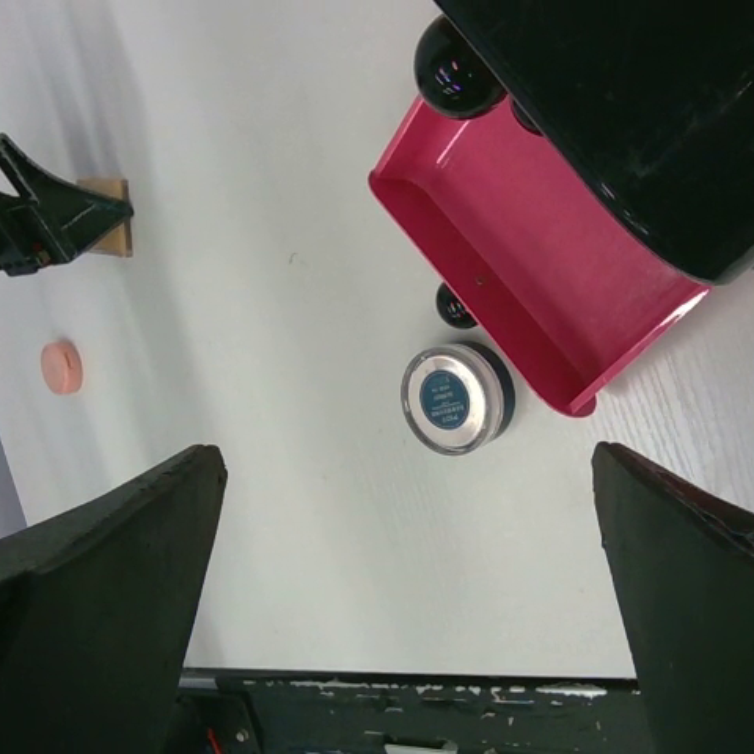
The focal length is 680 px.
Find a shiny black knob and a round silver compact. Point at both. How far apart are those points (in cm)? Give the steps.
Shiny black knob: pixel (461, 90), depth ≈ 19.5 cm
Round silver compact: pixel (456, 391), depth ≈ 38.4 cm
Offset across the image ≈ 9.1 cm
Depth offset = 38.4 − 19.5 = 18.9 cm
Total distance = √(offset across the image² + depth offset²) = √(9.1² + 18.9²) = 21.0 cm
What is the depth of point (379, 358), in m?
0.446
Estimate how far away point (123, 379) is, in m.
0.646
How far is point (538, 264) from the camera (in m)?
0.362
